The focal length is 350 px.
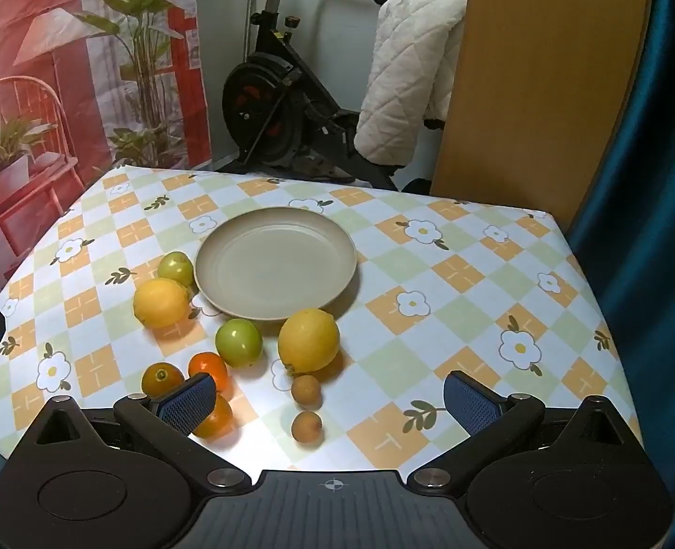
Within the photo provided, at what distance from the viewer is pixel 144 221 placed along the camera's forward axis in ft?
1.650

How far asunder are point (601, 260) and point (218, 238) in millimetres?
645

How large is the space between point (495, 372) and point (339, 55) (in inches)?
54.96

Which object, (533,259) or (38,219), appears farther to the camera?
(38,219)

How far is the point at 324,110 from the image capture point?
1003 millimetres

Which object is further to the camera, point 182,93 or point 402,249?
point 182,93

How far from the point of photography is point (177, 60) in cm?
91.4

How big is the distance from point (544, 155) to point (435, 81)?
340 mm

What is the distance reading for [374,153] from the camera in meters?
0.893

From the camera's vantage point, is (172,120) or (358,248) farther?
(172,120)

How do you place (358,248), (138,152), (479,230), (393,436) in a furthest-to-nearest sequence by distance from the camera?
1. (138,152)
2. (479,230)
3. (358,248)
4. (393,436)

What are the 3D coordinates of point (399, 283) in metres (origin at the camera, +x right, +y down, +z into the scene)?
(0.077, 0.011, 0.433)

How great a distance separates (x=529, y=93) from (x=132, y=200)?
0.735m

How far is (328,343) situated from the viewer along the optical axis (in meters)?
0.317

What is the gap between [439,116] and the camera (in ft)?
2.627

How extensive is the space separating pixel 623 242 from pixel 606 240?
0.145ft

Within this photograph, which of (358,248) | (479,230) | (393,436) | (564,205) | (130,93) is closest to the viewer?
(393,436)

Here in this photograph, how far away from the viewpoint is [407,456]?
0.928ft

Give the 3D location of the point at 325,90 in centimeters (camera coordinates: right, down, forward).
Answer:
(-4.0, -64.9, 112.1)

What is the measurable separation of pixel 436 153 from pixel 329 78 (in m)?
0.570

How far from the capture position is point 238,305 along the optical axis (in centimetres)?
39.1

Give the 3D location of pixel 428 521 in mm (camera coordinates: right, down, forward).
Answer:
(15, 39, 44)

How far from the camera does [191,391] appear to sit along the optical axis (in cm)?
10.9
